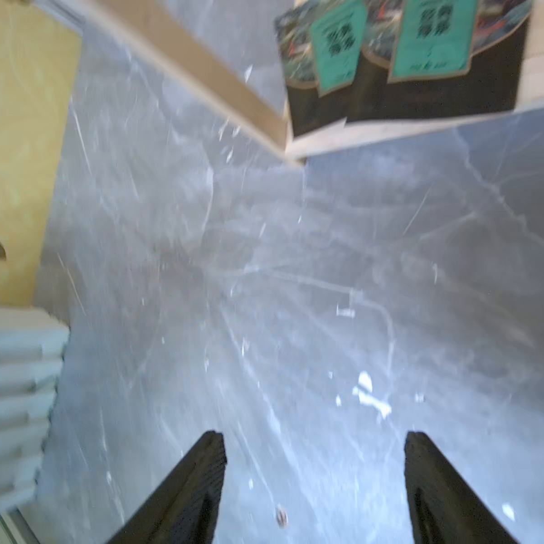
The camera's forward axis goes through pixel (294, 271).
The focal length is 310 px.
Operator: From the gripper's fingertips, what is the position of the green packet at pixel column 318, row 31, in m? Axes: x right, y down, z forward.
Robot: 0.006, -0.189, 0.093
Operator: Estimate the position of the green label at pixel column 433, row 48 with respect to the gripper's fingertips: three numbers x, y, z in m, camera axes x right, y down, z forward.
Robot: 0.061, -0.155, 0.057
